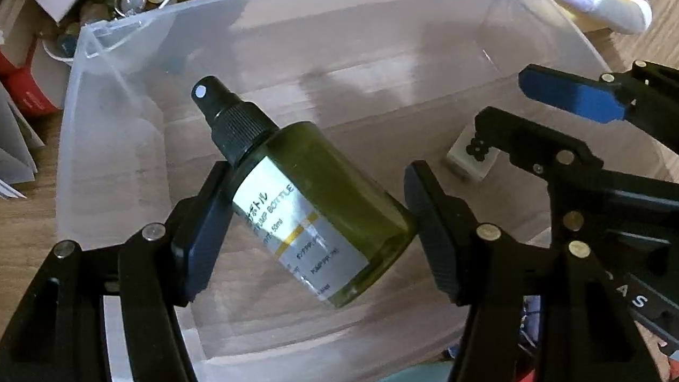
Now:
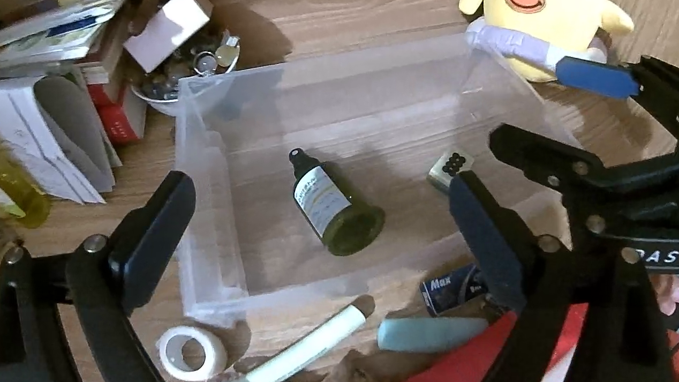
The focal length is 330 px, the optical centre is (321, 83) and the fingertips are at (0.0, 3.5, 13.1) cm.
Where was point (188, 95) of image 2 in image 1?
[94, 48]
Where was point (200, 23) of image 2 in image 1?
out of view
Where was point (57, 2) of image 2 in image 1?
out of view
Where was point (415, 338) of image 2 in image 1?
out of view
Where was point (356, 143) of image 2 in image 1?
[344, 106]
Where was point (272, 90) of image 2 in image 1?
[229, 31]
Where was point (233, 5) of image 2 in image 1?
out of view
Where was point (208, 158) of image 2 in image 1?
[135, 135]
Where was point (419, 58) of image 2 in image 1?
out of view
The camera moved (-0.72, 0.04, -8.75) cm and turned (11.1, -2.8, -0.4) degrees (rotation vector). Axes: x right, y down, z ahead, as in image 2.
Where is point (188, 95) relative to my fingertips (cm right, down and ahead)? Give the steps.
In image 1: (94, 48)
Lens distortion: too large to triangulate
Estimated depth ~ 22.2 cm
Right of the camera ~ -9.6 cm
Down from the camera ~ 0.8 cm
Offset = (right, down, depth) - fingertips = (-9.6, 0.8, 22.2) - (0.0, 3.5, 13.1) = (-9.6, -2.7, 9.1) cm
Between the fingers? no
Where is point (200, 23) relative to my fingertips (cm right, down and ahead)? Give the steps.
In image 1: out of view, so can't triangulate
Estimated depth ~ 25.0 cm
Right of the camera ~ -9.8 cm
Down from the camera ~ -4.9 cm
Offset = (right, down, depth) - fingertips = (-9.8, -4.9, 25.0) - (0.0, 3.5, 13.1) = (-9.8, -8.4, 11.9) cm
Between the fingers? no
